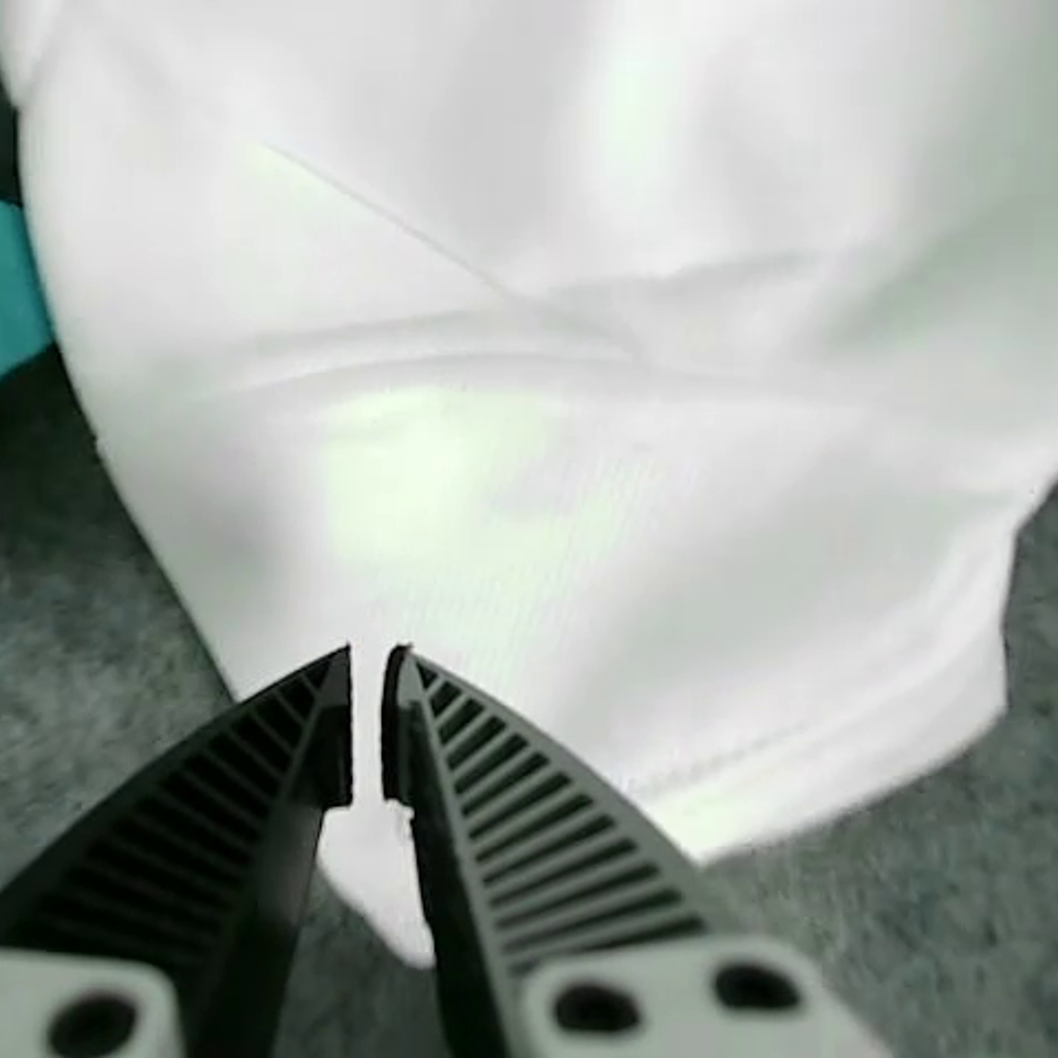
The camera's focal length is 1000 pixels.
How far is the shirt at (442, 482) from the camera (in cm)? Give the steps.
True size ≈ 15.0 cm
Edge pixels: (113, 482), (1054, 482)
Size in the image = 1054 − 113 = 941 px
Depth = focal length × true size ÷ size in the image = 1000 × 15.0 ÷ 941 = 15.9 cm
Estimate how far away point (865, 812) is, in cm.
17.2
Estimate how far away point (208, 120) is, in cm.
15.9
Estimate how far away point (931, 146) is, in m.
0.149
